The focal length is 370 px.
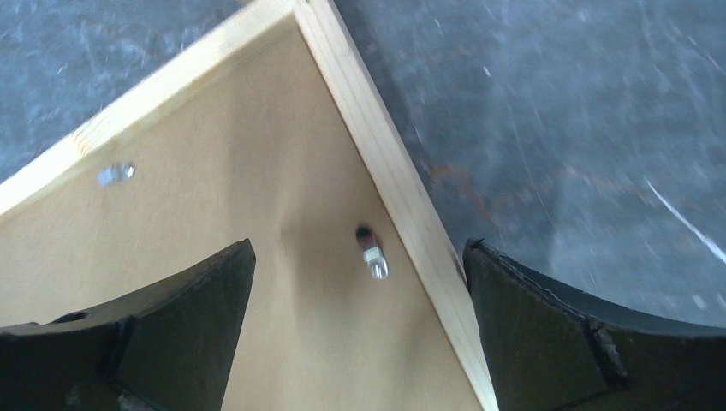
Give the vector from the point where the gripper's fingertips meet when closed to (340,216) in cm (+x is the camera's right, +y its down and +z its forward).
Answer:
(-0.8, -1.3, 1.9)

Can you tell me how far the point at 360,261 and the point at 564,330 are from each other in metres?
0.101

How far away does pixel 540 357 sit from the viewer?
0.086 metres

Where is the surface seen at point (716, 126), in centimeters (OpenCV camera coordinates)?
(13.2, -3.0, 13.7)

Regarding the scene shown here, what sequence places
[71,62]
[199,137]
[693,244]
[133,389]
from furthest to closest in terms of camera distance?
[71,62], [199,137], [693,244], [133,389]

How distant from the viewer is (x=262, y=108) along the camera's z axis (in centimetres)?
17.4

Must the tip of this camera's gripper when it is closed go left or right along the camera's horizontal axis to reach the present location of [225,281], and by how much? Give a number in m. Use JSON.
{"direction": "left", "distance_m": 0.042}

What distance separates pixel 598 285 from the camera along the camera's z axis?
15.1 centimetres

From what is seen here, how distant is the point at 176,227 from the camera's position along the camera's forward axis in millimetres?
191

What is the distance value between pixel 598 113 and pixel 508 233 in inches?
2.31

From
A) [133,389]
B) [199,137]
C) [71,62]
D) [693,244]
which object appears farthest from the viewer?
[71,62]

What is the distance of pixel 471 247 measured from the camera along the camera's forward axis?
0.140 metres

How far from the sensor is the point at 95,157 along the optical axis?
0.655ft

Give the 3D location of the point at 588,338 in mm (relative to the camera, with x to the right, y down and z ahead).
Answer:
(42, 24, 68)

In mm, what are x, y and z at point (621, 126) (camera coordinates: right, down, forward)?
(102, -32, 144)

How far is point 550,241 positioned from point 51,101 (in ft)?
0.899

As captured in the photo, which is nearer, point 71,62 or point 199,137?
point 199,137

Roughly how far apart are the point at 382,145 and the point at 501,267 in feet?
0.238

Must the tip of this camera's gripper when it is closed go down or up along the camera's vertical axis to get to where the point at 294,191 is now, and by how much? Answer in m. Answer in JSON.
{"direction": "up", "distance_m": 0.024}

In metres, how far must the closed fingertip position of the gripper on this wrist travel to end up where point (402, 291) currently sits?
0.032

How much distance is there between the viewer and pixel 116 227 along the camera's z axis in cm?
20.1

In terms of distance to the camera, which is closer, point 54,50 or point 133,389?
point 133,389

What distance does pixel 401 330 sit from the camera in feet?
0.540

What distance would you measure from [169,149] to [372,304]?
0.129 m

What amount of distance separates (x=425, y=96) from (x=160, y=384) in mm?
138

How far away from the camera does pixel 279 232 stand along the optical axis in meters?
0.177

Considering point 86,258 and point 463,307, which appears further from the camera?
point 86,258
